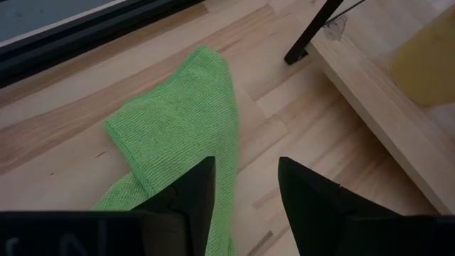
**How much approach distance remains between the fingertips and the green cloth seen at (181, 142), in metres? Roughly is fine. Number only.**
0.07

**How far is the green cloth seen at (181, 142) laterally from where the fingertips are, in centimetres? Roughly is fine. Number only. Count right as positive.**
-5

